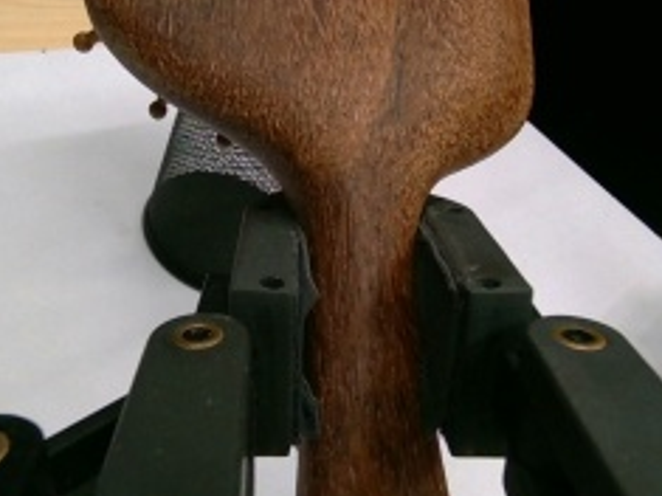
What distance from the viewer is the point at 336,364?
8.7 centimetres

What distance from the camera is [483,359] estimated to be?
79 millimetres

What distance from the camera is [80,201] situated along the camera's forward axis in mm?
296

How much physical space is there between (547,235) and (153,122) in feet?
0.957

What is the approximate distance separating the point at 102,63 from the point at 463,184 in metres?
0.262

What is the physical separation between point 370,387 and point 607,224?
19.02 inches

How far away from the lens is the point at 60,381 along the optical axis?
23.3 cm

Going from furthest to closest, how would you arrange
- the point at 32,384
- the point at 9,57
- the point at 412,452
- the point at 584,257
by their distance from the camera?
the point at 584,257
the point at 9,57
the point at 32,384
the point at 412,452

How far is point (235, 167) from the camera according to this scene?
12.95 inches

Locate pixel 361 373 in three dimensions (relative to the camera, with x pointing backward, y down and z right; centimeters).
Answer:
(-8.7, 1.8, 0.4)

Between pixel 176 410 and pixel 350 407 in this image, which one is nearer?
pixel 176 410

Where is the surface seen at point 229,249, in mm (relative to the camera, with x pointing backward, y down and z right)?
(-297, 1, -49)

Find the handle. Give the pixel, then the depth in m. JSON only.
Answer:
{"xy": [361, 331], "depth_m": 0.088}

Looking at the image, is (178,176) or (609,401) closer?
(609,401)

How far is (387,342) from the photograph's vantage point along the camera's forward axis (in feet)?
0.291

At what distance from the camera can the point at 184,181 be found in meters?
0.305

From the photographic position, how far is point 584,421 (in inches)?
2.38

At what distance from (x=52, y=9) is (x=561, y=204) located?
41.6 cm

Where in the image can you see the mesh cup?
(201, 198)
